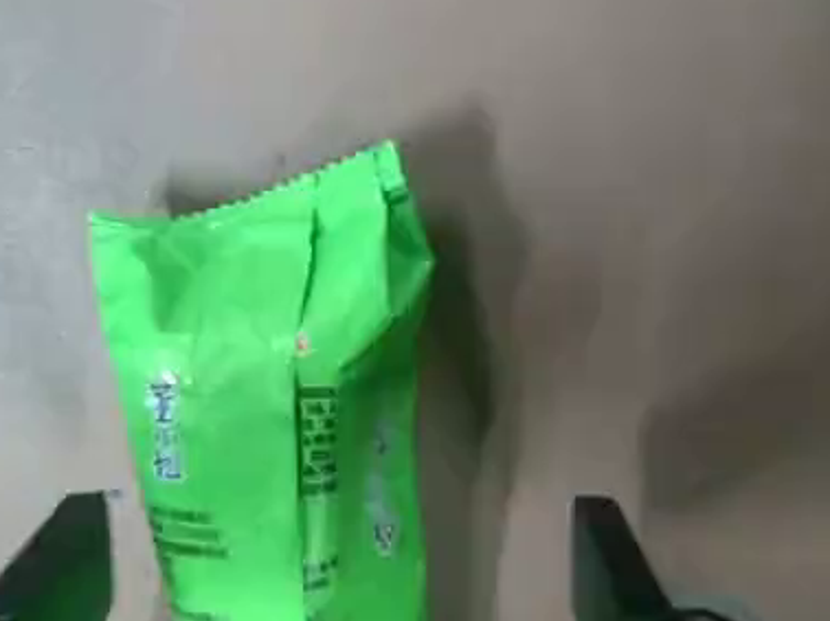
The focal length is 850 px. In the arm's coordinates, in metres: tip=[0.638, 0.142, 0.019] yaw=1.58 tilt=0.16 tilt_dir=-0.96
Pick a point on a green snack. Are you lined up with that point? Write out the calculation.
Green snack: pixel (271, 407)
Going straight down, the gripper lands at: (347, 509)
Error right in the image ≈ -0.006 m
Error up in the image ≈ 0.032 m
Image right, in the arm's axes = (cos(yaw), sin(yaw)) = (cos(1.58), sin(1.58)) = (-0.009, 1.000)
Image up, in the arm's axes = (-sin(yaw), cos(yaw)) = (-1.000, -0.009)
Move = error right · image right + error up · image up = -0.006 · (-0.009, 1.000) + 0.032 · (-1.000, -0.009) = (-0.032, -0.006) m
New position = tip + move = (0.638, 0.142) + (-0.032, -0.006) = (0.606, 0.136) m
Length of the move = √((-0.032)² + (-0.006)²) = 0.033 m
Lined up (within 0.02 m)? 0.033 ≥ 0.02, so no
